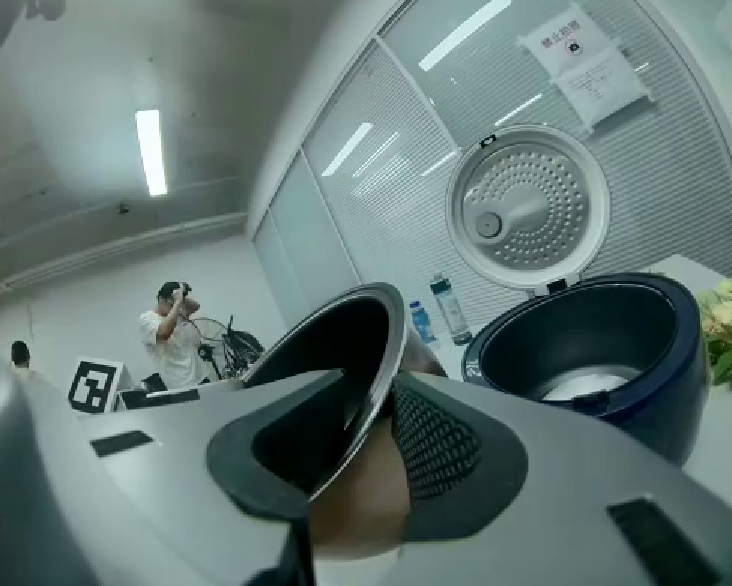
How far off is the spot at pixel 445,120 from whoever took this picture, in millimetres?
867 millimetres

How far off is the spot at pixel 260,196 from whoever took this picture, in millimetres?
2502 millimetres

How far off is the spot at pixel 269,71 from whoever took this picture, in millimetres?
1553 millimetres

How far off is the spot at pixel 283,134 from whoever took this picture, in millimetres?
1785 millimetres

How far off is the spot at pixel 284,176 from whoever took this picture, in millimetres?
2022 millimetres

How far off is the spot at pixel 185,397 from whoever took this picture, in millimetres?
175 millimetres

